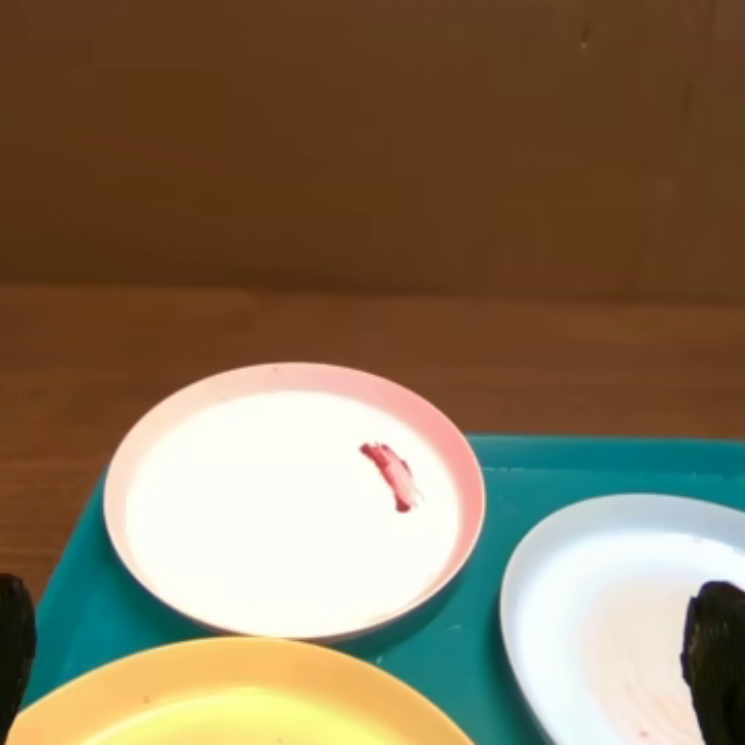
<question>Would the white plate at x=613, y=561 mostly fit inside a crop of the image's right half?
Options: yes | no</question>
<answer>yes</answer>
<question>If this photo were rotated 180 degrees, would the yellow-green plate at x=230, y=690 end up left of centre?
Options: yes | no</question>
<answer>no</answer>
